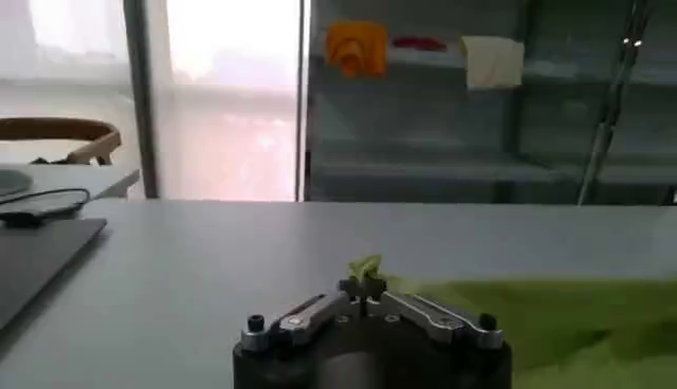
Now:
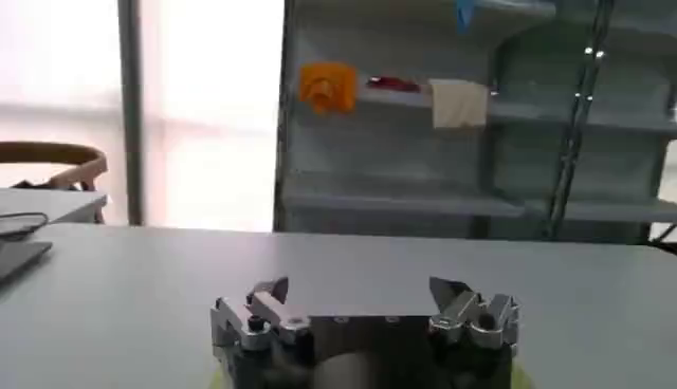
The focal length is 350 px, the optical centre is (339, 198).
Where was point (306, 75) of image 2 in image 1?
[332, 36]
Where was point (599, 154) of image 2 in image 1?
[629, 115]
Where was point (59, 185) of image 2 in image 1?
[77, 161]
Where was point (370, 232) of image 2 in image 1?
[393, 200]
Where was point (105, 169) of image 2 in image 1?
[119, 143]
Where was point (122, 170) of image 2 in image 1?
[135, 144]
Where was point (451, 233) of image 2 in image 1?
[474, 200]
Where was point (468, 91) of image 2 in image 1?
[503, 49]
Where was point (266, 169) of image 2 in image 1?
[283, 139]
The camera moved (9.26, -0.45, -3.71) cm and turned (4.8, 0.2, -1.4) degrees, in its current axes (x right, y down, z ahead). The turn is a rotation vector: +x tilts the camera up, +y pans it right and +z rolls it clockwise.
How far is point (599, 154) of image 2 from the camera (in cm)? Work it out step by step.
In image 1: (629, 115)
Lens distortion: small
Corrected for the turn = (629, 115) rotated by (-4.8, -0.2, 1.4) degrees = (624, 153)
Disparity in x = 624 - 599 = 25 px
Pixels from centre = 624 - 339 = 285 px
Depth = (focal length × move right - pixels from centre × move ahead) / disparity = (350 × 9.26 - 285 × (-3.71)) / 25 = (3241 - (-1057.35)) / 25 = 4298.35 / 25 = 171.9 cm
